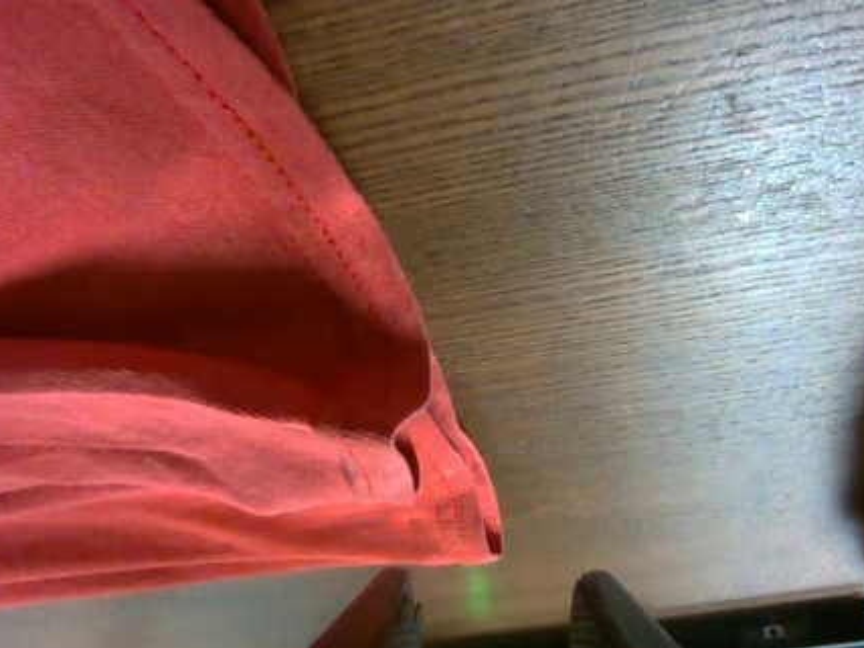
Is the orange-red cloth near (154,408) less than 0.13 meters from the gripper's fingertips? yes
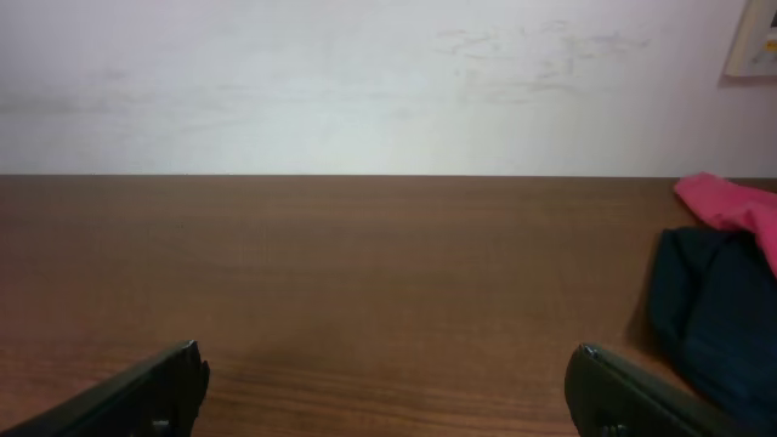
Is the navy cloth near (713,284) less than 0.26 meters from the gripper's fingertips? no
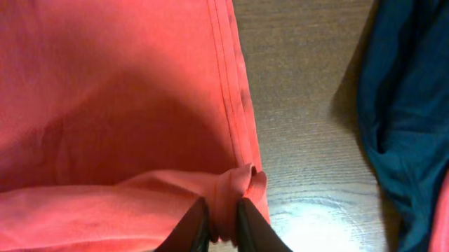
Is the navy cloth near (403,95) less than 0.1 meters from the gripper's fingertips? no
